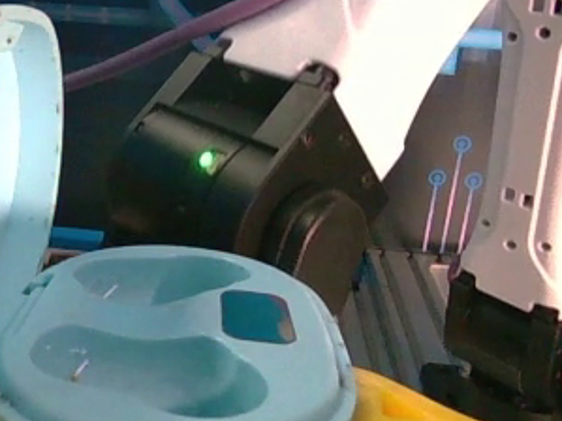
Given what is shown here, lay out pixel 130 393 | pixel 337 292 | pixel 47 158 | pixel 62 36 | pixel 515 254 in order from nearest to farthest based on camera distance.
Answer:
pixel 130 393 < pixel 47 158 < pixel 337 292 < pixel 515 254 < pixel 62 36

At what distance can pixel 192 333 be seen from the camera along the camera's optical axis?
0.258 feet

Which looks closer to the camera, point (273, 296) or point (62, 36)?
point (273, 296)

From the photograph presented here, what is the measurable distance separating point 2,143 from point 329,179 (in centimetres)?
14.6

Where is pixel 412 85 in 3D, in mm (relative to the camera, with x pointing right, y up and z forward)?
(44, 43, 258)

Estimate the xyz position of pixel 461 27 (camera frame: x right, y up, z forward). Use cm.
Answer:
(6.4, 6.6, 27.3)

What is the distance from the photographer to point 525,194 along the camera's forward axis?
425mm

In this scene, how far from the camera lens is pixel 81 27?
2.341 feet

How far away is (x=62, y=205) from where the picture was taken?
0.791 meters

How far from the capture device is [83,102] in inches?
29.32

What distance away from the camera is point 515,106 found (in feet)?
1.333

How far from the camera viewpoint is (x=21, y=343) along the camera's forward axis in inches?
2.90

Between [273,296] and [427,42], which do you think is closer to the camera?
[273,296]

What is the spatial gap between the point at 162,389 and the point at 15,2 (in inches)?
28.04

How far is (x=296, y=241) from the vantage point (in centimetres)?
21.2

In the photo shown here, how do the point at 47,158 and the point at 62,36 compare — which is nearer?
the point at 47,158

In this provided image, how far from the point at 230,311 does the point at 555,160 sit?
1.160ft

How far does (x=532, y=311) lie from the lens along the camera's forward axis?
449 mm

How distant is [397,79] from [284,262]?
7.8 cm

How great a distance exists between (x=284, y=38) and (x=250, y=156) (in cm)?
5.1

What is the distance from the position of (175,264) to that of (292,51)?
0.514 ft

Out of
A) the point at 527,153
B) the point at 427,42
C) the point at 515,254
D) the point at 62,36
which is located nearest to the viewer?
the point at 427,42

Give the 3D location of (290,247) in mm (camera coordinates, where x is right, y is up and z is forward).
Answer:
(2, -10, 213)
